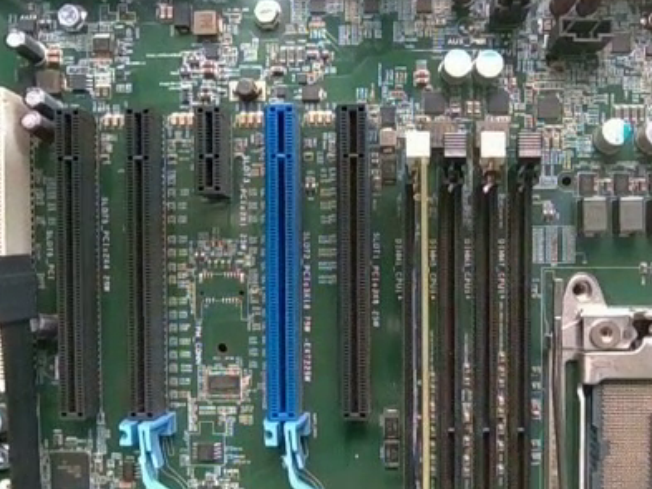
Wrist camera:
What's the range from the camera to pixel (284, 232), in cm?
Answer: Approximately 19.0 centimetres
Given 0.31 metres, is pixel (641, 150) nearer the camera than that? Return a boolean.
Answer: True
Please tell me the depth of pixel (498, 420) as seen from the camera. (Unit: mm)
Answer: Approximately 185 millimetres
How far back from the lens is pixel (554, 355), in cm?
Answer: Approximately 18.5 centimetres
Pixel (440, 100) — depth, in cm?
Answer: Approximately 19.5 centimetres
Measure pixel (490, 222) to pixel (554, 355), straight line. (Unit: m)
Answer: Approximately 0.043 metres
